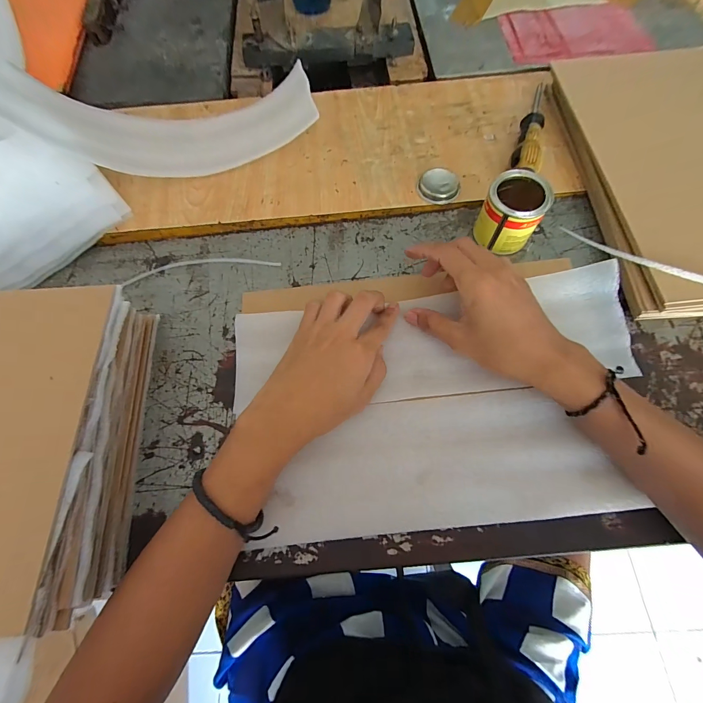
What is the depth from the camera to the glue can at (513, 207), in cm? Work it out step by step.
Edge pixels: (536, 172), (489, 250)
Actual span across the line of sight ≈ 9.2 cm
Span in the image = √((536 - 489)² + (250 - 172)²) = 91 px
Focal length ≈ 330 px
Depth = focal length × actual span / span in the image = 330 × 9.2 / 91 = 33.4 cm
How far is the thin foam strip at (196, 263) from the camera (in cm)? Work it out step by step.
Edge pixels: (118, 286), (280, 263)
Actual span across the line of sight ≈ 18.1 cm
Span in the image = √((280 - 118)² + (286 - 263)²) = 164 px
Depth = focal length × actual span / span in the image = 330 × 18.1 / 164 = 36.4 cm
